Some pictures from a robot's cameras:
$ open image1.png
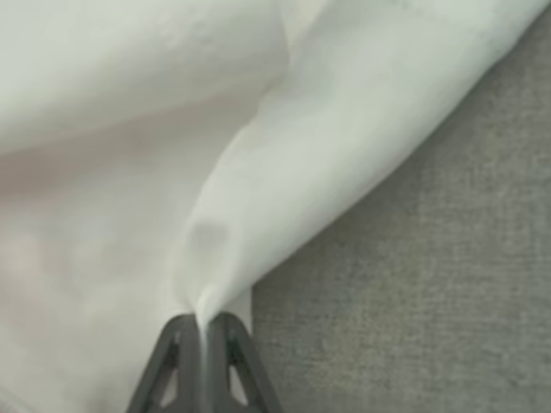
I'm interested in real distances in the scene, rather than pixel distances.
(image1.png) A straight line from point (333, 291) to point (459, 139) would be 3.4 cm long.
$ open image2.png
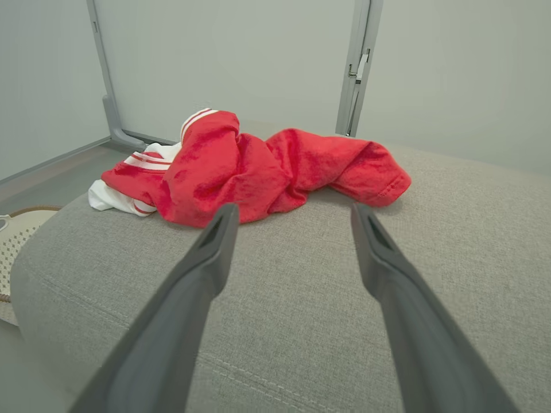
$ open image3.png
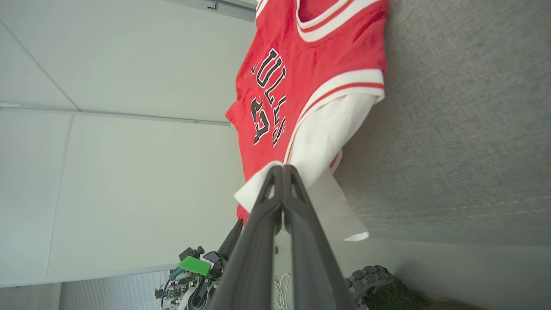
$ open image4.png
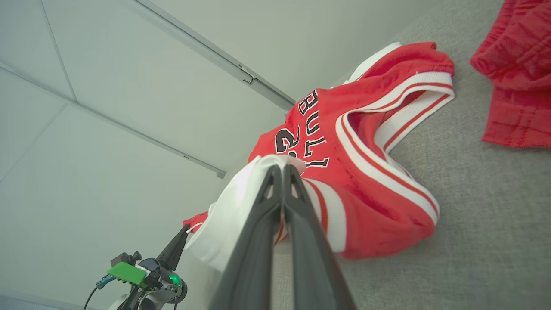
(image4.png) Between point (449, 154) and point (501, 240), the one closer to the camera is point (501, 240).
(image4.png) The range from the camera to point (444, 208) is 12.4 cm.
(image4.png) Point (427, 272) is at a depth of 11.9 cm.
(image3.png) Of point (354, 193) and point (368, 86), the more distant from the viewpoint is point (354, 193).
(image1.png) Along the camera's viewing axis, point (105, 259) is 11.6 cm out.
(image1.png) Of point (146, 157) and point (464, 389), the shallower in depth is point (464, 389).
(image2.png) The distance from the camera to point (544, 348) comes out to 20.2 cm.
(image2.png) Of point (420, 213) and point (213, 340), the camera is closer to point (213, 340).
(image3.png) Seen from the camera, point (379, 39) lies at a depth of 12.9 cm.
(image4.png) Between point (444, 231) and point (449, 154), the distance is 4.8 cm.
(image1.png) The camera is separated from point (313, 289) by 11.2 cm.
